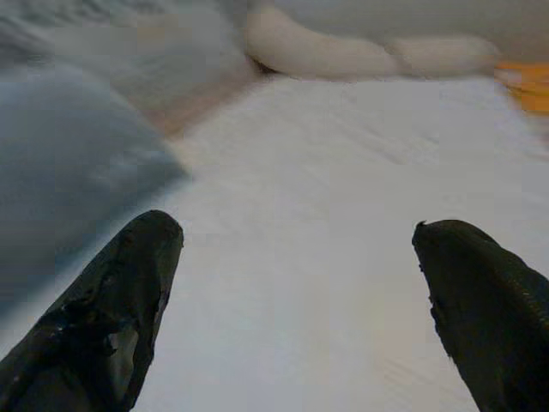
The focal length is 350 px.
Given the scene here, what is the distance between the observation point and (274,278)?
0.39m

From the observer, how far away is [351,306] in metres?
0.35

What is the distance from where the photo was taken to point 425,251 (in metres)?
0.10

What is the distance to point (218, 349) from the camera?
0.32 m

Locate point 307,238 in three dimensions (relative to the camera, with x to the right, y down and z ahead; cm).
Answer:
(4.7, 4.6, 44.8)

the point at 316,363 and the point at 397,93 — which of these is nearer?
the point at 316,363

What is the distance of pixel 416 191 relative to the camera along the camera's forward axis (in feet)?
1.73

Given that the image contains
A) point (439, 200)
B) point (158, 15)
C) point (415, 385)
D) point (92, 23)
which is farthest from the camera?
point (158, 15)

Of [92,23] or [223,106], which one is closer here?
[92,23]

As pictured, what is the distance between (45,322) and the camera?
0.191 ft

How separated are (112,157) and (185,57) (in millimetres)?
503

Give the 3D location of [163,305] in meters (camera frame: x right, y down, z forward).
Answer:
(-0.027, 0.026, 0.087)

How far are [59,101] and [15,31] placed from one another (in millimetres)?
195

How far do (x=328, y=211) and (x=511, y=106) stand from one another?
2.041 feet

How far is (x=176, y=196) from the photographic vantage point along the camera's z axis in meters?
0.55

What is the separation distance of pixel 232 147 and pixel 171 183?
0.571ft

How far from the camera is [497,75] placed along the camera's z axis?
95.4 cm
